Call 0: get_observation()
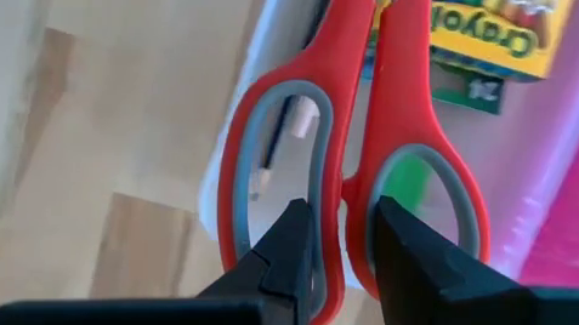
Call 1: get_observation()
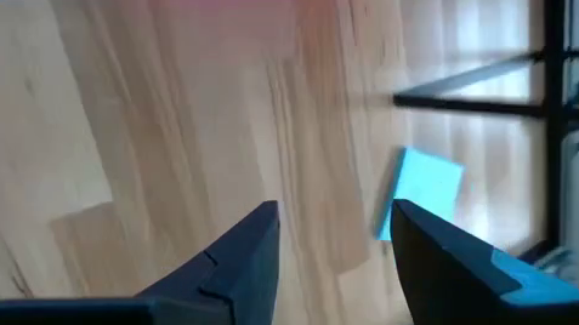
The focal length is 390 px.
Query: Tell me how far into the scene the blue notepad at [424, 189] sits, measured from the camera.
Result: ~33.8 centimeters
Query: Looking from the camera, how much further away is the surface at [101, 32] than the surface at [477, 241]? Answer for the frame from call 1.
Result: ~12.5 centimeters
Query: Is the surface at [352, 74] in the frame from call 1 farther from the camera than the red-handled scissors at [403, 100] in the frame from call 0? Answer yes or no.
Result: yes
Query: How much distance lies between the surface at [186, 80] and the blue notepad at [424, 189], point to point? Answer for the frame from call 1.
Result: ~21.8 centimeters
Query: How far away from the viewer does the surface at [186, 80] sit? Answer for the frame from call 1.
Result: ~22.9 centimeters
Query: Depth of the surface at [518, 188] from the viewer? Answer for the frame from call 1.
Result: ~42.0 centimeters
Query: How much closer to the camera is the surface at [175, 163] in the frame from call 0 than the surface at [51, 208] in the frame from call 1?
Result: 2.8 centimeters
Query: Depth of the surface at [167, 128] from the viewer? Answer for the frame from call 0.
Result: ~17.9 centimeters
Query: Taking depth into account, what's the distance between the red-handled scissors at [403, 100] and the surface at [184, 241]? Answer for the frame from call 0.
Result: ~13.5 centimeters
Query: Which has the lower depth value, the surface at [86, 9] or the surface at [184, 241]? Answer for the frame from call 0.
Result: the surface at [86, 9]
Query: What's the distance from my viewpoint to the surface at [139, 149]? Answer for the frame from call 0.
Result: ~18.1 centimeters
